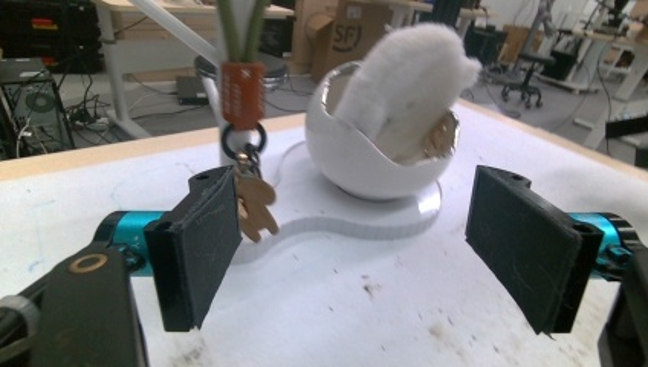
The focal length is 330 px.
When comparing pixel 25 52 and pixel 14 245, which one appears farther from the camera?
pixel 25 52

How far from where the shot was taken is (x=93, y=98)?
69.11 inches

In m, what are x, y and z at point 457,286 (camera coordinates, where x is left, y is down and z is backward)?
(-0.101, 0.078, -0.250)

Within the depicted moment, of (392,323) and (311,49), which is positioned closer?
(392,323)

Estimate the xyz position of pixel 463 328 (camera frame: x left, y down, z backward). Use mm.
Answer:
(-93, 96, -220)

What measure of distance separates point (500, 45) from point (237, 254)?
4.061 m

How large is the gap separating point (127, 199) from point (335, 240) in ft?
0.583

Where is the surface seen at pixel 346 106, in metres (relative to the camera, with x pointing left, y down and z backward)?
(-0.016, -0.057, -0.244)

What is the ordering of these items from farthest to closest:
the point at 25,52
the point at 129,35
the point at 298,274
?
the point at 25,52
the point at 129,35
the point at 298,274

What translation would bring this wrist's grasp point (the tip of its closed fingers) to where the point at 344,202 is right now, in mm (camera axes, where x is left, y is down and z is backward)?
(-9, 9, -183)

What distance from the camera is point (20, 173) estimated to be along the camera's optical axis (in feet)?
0.937

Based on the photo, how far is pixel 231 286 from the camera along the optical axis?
0.221 metres

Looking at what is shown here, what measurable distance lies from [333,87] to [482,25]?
4.016 meters

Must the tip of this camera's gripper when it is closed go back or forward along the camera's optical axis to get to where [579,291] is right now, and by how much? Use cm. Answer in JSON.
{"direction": "back", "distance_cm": 4.4}

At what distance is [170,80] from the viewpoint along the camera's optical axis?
2259 mm

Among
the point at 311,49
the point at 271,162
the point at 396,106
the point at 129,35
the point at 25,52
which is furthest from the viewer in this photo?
the point at 311,49

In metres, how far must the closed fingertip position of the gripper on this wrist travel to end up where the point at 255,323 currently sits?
0.128

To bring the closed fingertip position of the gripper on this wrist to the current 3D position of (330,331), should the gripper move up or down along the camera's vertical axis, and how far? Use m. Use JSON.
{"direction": "down", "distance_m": 0.083}

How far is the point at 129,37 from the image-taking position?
1528 mm

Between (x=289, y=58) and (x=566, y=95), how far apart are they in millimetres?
2994

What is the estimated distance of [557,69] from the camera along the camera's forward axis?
354.9cm

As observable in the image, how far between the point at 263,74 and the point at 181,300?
0.141 m

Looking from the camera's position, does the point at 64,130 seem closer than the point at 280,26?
Yes

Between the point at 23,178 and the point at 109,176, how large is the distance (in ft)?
0.208

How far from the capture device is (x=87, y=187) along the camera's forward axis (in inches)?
11.11

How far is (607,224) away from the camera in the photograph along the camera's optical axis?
0.077 metres

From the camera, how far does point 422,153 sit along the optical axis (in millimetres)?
329
